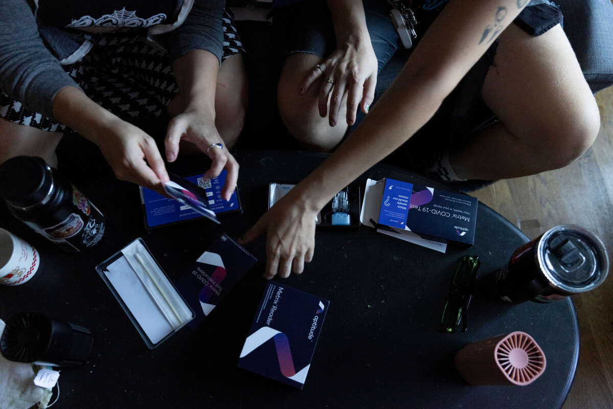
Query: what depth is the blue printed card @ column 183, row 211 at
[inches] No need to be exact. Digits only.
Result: 28
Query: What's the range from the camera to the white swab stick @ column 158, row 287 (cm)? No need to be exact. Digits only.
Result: 68
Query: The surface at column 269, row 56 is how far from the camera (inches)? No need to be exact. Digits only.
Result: 39
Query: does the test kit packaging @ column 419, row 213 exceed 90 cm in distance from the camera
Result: No.
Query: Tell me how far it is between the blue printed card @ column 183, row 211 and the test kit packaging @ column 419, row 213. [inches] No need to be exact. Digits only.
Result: 15
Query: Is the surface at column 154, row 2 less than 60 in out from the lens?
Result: Yes.
